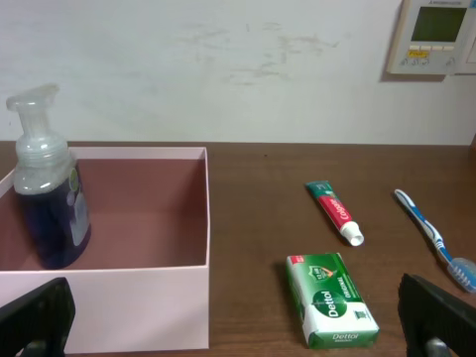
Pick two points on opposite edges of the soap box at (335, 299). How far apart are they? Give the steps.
Actual size ≈ 5.4 cm
Edges: (299, 310), (358, 293)
Apparent size = √((358 - 299)² + (310 - 293)²) = 61 px
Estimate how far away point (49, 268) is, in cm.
32.8
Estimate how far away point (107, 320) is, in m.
0.231
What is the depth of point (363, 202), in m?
0.458
